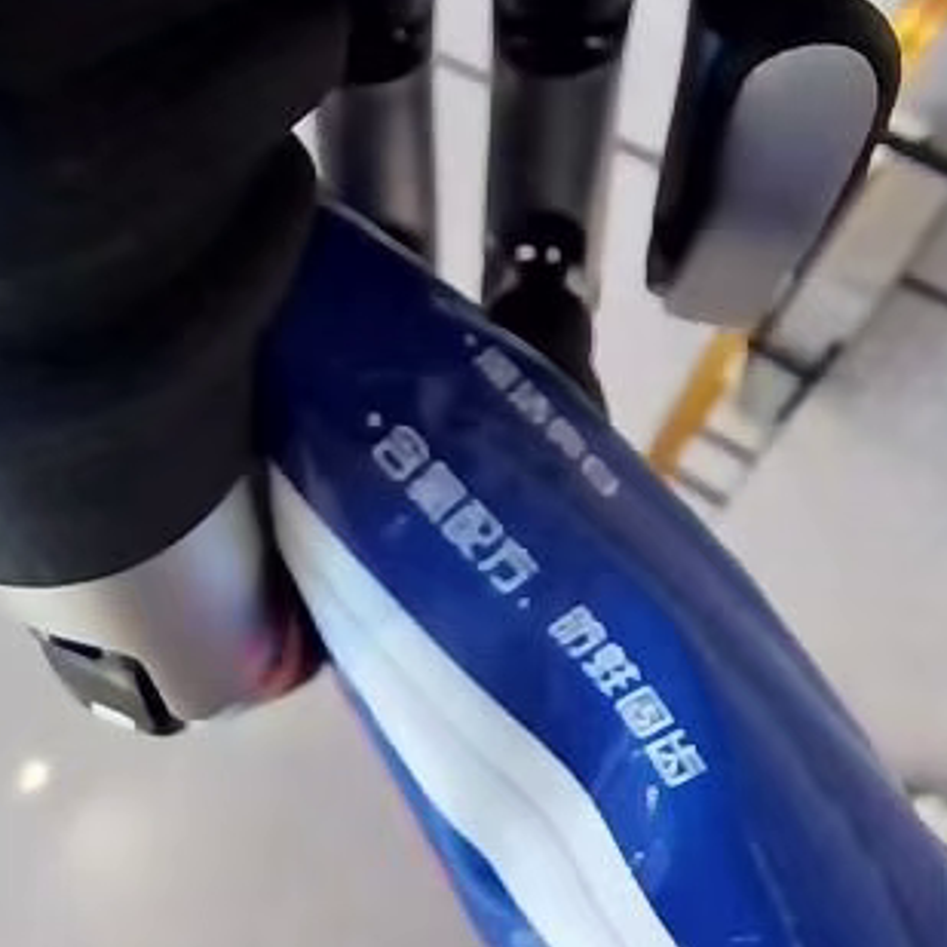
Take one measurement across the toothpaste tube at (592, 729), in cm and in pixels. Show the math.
Real size: about 4.4 cm
Edges: (436, 848), (761, 602)
Size in the image = sqrt((761 - 436)^2 + (848 - 602)^2) = 408 px
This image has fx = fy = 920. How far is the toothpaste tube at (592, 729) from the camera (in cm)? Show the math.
Depth = focal length * real size / size in the image = 920 * 4.4 / 408 = 9.9 cm
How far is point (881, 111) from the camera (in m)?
0.097
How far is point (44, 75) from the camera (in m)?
0.048
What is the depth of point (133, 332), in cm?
6.5
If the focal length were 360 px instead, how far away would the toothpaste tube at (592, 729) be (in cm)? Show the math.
Depth = focal length * real size / size in the image = 360 * 4.4 / 408 = 3.9 cm
